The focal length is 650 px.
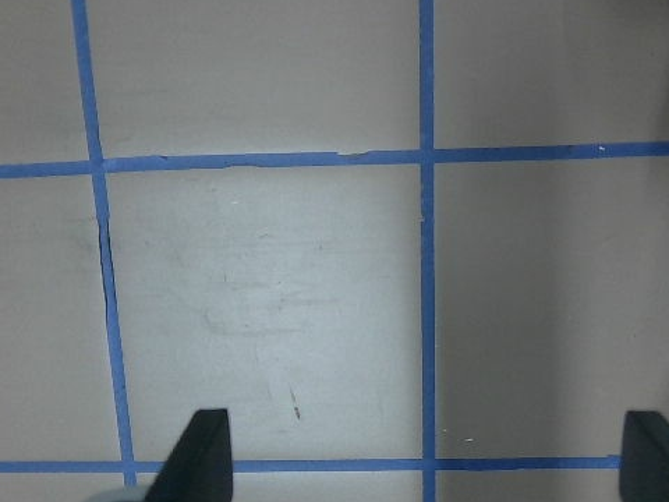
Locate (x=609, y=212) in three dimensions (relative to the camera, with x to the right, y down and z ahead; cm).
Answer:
(19.8, -2.8, 45.7)

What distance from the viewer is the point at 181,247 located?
1.619 ft

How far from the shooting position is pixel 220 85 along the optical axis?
47.0 cm

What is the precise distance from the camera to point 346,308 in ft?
1.604

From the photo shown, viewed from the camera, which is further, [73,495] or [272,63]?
[73,495]

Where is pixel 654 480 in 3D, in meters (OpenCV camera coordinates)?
(0.062, 0.045, 0.122)

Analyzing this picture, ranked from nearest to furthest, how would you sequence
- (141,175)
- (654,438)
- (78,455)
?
(654,438)
(141,175)
(78,455)

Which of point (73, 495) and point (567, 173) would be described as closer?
point (567, 173)

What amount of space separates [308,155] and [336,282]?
95 millimetres

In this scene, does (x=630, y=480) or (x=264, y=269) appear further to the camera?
(x=264, y=269)

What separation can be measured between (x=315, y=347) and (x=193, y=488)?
38.4cm

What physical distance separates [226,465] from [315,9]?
0.379m

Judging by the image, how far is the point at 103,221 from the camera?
496 millimetres

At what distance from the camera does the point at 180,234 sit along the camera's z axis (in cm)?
49.2

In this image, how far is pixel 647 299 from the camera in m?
0.465

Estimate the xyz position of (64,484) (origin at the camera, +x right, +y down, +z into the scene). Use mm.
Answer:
(-217, 189, 537)

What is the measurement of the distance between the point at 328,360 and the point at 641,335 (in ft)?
0.774

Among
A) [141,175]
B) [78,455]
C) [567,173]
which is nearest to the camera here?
[567,173]

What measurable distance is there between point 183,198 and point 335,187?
112 millimetres

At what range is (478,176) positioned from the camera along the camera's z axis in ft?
1.518

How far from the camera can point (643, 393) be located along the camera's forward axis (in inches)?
18.79

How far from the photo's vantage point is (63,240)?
50.1 centimetres

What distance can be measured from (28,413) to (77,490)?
7.4 centimetres
